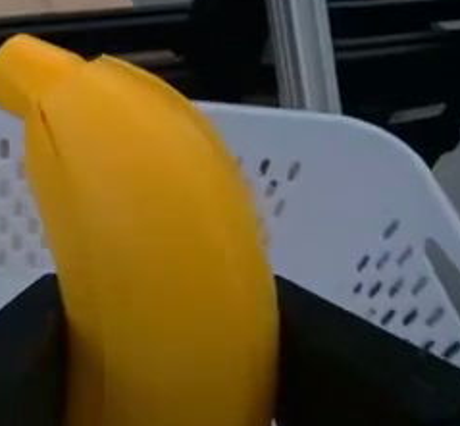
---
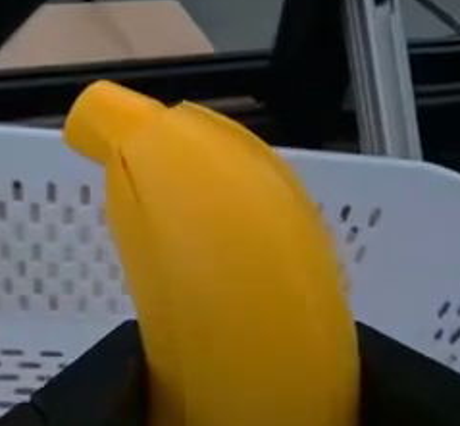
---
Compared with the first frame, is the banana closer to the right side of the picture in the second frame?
yes
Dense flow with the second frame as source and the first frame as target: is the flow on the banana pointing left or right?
left
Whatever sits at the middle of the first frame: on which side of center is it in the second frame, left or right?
right
